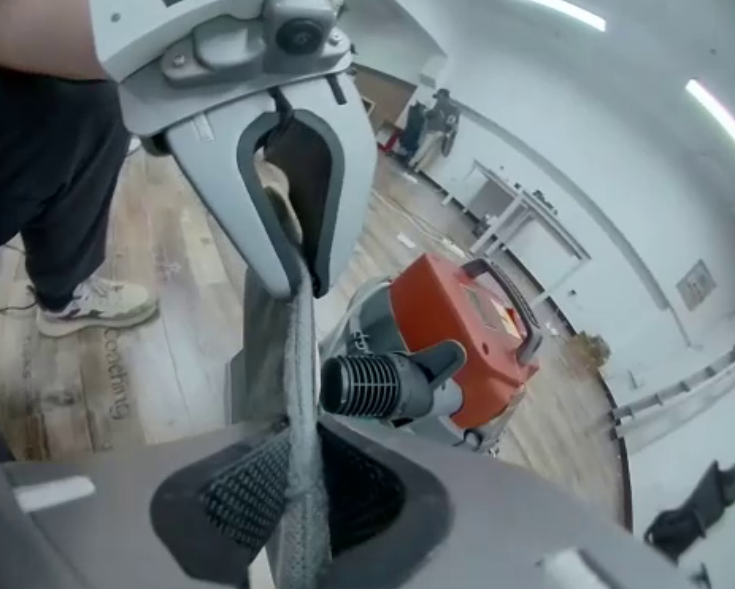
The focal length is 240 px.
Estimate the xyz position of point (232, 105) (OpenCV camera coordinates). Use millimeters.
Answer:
(-55, -85, 78)

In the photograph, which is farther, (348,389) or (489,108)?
(489,108)

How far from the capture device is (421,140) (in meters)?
3.979

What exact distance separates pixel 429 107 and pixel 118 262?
528.8cm

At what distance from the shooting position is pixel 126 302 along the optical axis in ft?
1.130

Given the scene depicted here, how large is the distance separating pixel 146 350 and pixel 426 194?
3.521 m

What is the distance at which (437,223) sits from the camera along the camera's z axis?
2.416 m

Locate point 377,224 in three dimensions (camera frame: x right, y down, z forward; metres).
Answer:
(0.068, -0.439, 1.496)

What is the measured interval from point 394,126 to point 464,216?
7.468ft

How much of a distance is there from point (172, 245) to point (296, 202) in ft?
2.257

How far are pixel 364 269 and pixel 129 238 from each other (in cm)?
89.6

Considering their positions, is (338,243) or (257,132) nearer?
(257,132)

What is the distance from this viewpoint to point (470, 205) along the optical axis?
13.531ft

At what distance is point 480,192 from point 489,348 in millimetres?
4537

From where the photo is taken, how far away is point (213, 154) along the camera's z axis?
80mm

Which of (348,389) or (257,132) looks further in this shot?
(348,389)

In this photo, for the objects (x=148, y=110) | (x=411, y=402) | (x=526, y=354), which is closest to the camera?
(x=148, y=110)

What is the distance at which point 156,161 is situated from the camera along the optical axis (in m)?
0.748

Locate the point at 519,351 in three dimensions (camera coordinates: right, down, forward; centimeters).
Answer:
(18.1, 6.5, 26.7)

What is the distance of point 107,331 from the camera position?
32.7 centimetres

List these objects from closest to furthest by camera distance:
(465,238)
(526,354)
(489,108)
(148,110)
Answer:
(148,110)
(526,354)
(465,238)
(489,108)

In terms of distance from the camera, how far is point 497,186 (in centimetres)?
375.0

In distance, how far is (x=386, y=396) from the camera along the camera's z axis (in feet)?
0.603
